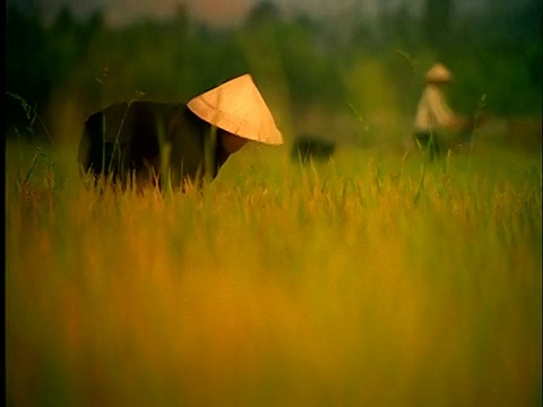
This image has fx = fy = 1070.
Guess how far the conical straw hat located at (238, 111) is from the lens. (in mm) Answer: I'd say 4409 mm.
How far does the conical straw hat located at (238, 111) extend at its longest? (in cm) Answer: 37.6 cm end to end.
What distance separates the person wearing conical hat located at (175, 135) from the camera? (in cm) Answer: Roughly 443.7 cm.
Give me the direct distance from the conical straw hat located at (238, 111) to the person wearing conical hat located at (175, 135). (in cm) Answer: Roughly 27.9 cm in a straight line.
